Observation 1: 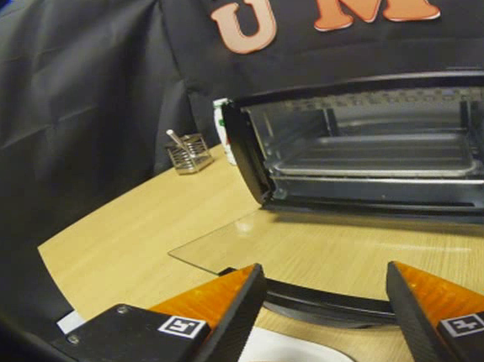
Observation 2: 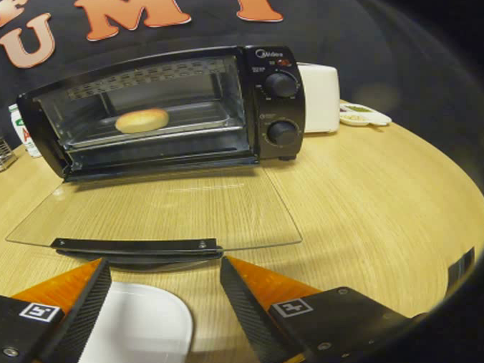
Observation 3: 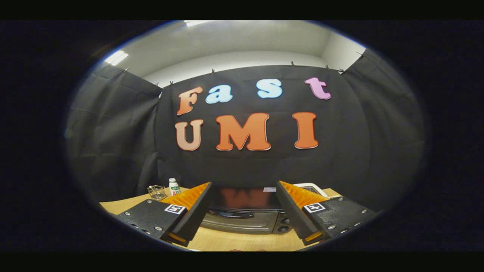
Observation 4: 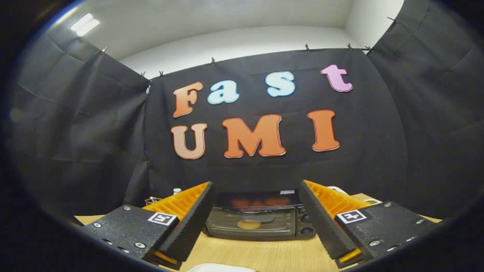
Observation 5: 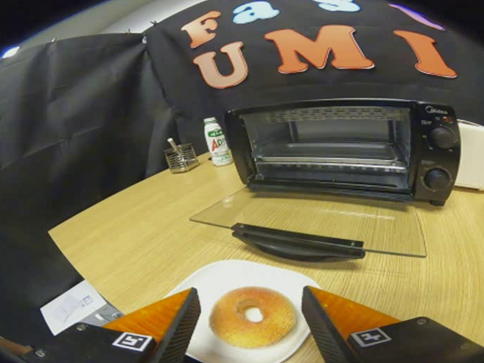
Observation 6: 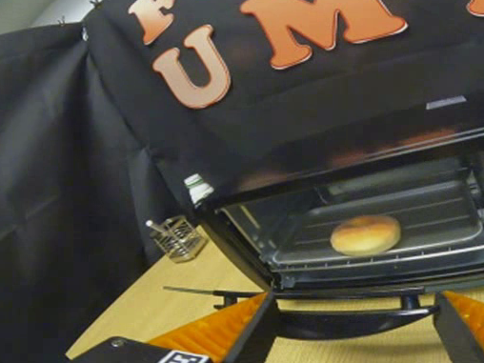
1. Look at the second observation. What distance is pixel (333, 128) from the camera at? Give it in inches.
15.9
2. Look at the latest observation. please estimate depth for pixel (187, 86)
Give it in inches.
39.4
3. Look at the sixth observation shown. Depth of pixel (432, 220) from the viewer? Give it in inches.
10.6
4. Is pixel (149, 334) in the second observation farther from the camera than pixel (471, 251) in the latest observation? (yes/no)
no
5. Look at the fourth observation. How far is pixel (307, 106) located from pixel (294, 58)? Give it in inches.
17.3
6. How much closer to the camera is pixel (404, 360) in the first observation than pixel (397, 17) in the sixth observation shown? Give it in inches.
18.4
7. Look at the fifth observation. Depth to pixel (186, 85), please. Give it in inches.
43.0
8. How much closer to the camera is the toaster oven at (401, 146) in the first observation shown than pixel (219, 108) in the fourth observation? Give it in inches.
31.6
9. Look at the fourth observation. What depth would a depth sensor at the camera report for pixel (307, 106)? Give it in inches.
38.0
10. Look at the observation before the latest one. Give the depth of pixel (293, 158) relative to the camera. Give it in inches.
14.5
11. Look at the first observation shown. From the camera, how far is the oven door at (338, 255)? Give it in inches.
9.9
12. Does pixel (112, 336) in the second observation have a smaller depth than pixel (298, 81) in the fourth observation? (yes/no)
yes
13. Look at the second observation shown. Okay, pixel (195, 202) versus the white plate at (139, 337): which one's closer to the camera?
white plate at (139, 337)
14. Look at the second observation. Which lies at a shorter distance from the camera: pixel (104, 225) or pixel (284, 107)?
pixel (104, 225)
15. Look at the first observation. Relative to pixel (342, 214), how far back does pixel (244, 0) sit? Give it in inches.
20.1
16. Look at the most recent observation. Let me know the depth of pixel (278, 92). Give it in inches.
33.6
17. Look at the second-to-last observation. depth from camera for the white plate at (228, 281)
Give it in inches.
8.3
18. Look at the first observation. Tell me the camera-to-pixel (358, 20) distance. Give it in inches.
24.3
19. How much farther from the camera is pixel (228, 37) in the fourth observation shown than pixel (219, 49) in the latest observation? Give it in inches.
34.6
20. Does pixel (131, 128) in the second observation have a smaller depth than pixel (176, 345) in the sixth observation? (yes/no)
no
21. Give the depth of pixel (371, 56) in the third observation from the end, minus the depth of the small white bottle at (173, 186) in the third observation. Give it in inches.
13.6
